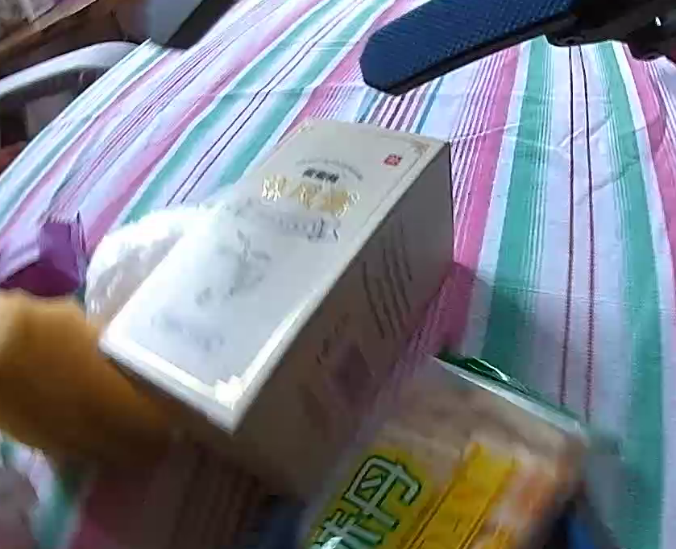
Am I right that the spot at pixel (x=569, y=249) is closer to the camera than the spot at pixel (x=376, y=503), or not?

No

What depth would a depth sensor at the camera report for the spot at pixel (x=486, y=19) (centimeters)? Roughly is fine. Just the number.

9

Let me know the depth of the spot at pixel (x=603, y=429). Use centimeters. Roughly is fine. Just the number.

13

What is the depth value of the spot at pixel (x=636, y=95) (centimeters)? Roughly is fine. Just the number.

25

